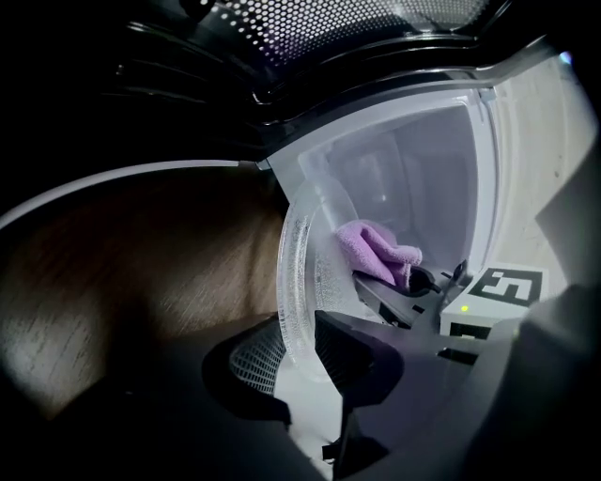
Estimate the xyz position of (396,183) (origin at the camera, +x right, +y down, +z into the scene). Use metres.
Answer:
(0.250, -0.154, 0.314)

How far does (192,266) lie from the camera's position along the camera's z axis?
0.239ft

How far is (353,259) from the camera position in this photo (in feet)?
0.489

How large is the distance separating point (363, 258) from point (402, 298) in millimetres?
56

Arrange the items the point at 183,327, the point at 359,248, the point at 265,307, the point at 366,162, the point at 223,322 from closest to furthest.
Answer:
the point at 183,327 → the point at 223,322 → the point at 265,307 → the point at 359,248 → the point at 366,162

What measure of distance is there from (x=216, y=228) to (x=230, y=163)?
5.1 centimetres

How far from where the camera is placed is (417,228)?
32.9 centimetres

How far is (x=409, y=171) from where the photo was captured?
271mm

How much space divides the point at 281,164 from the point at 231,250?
98 millimetres

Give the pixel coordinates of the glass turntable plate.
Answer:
(300,273)

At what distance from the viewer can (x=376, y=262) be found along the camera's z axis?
5.63 inches

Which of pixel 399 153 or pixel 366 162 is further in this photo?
pixel 366 162

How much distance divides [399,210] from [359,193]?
0.126 m

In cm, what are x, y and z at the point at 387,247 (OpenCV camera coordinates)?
(9.5, 0.6, 14.2)

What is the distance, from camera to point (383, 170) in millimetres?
313

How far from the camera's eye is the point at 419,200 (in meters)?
0.287

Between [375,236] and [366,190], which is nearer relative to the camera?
[375,236]

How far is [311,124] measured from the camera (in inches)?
3.40
